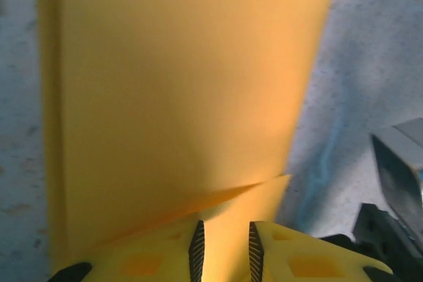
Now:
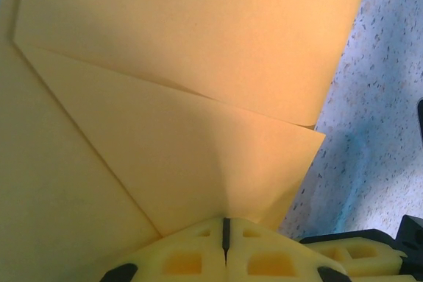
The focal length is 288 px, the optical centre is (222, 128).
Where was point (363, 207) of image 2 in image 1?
[335, 189]
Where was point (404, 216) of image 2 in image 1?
[365, 203]
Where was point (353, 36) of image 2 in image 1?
[314, 85]
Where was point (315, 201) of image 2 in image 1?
[293, 207]
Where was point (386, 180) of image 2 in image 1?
[354, 161]
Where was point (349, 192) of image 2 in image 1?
[322, 187]
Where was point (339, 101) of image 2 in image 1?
[306, 135]
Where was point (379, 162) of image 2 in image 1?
[347, 153]
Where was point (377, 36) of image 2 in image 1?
[336, 70]
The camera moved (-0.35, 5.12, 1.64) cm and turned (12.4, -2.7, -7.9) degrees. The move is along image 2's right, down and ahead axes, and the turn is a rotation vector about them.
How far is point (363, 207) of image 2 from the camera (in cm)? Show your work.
Match in image 1: (335, 189)
Lens distortion: small
With the camera's turn undone = (335, 189) rotated by (-12.4, 2.7, 7.9) degrees = (346, 278)
Shift in y = 278 − 207 = 71 px
Pixels from centre = 278 − 128 = 150 px
Depth = (focal length × move down − pixels from centre × move ahead) ÷ shift = (288 × 5.12 − 150 × 1.64) ÷ 71 = (1474.56 − 246) ÷ 71 = 1228.56 ÷ 71 = 17.3 cm
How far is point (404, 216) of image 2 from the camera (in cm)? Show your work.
Match in image 1: (365, 203)
Lens distortion: small
With the camera's turn undone = (365, 203) rotated by (-12.4, 2.7, 7.9) degrees = (379, 301)
Shift in y = 301 − 216 = 85 px
Pixels from centre = 301 − 128 = 173 px
Depth = (focal length × move down − pixels from centre × move ahead) ÷ shift = (288 × 5.12 − 173 × 1.64) ÷ 85 = (1474.56 − 283.72) ÷ 85 = 1190.84 ÷ 85 = 14.0 cm
